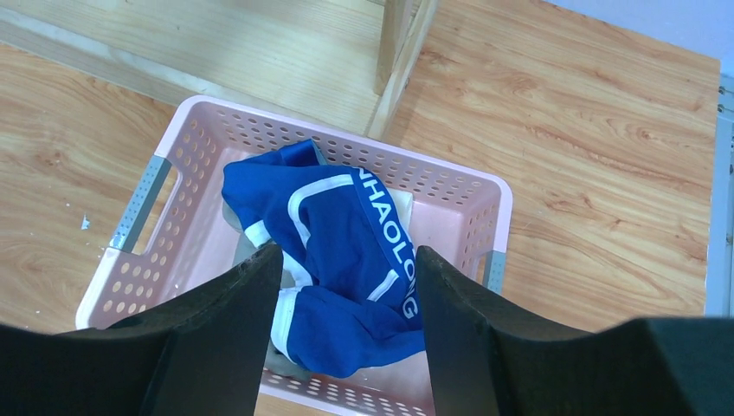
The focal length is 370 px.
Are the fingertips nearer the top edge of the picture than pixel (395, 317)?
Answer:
Yes.
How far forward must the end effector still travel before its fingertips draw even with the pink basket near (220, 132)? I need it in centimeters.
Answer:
That'd be 21.0 centimeters.
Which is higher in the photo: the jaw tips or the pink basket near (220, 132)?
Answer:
In the photo, the pink basket near (220, 132) appears higher than the jaw tips.
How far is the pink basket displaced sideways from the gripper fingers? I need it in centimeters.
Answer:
Around 13.6 centimeters to the left.
